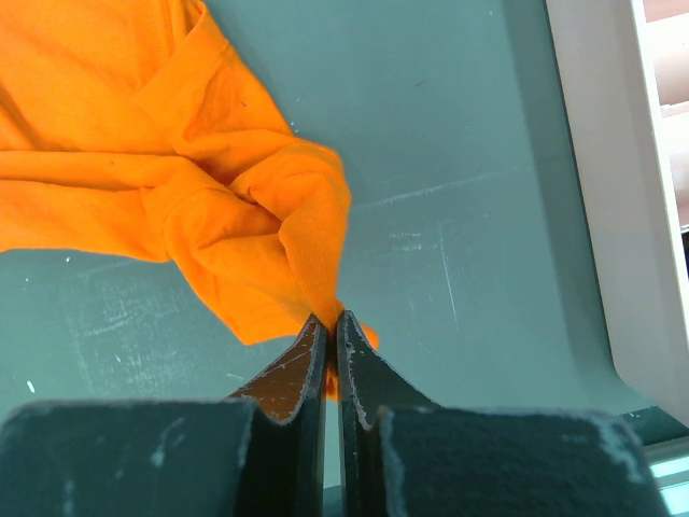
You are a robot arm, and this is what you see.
how far is the point at (129, 53) from the point at (584, 225) in real life
In centimeters, please. Answer in a sentence. -> They're about 30.7 centimeters apart.
is the camera less than 10 centimeters away from the point at (201, 347)
(Y/N) -> N
In this picture, how far from the camera is the point at (135, 379)? In centimeters, please. Answer in a sentence. -> It's about 28.0 centimeters away.
I'd like the distance from the camera to the point at (584, 225). In centimeters, please. Answer in a sentence. -> The point at (584, 225) sits about 27.4 centimeters away.
Which one's further back, the point at (28, 189) or the point at (29, 364)? Tell me briefly. -> Farther: the point at (29, 364)
